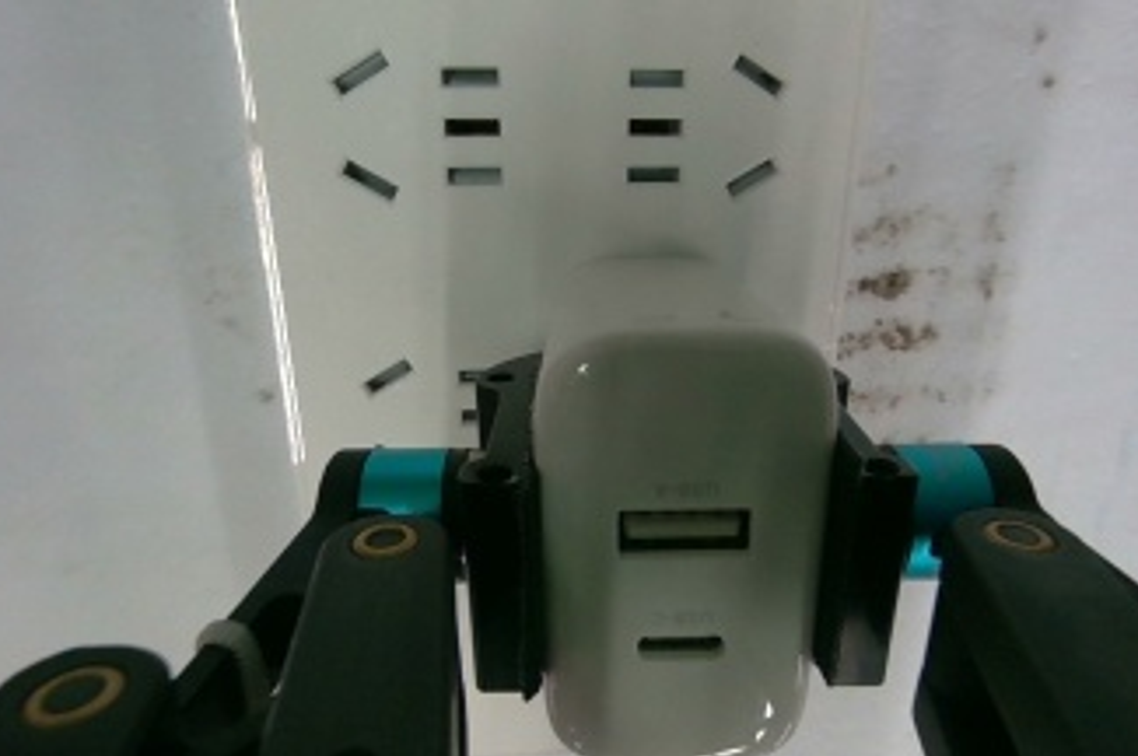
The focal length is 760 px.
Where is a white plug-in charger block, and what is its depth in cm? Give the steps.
Position in the image: (688, 393)
Opposite edges: (544, 511), (821, 511)
Span in the image = 821 - 544 = 277 px
True span ≈ 3.1 cm
Depth = focal length · true span / span in the image = 760 · 3.1 / 277 = 8.5 cm
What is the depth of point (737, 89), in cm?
10.5
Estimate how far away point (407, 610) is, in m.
0.065
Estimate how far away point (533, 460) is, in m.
0.087
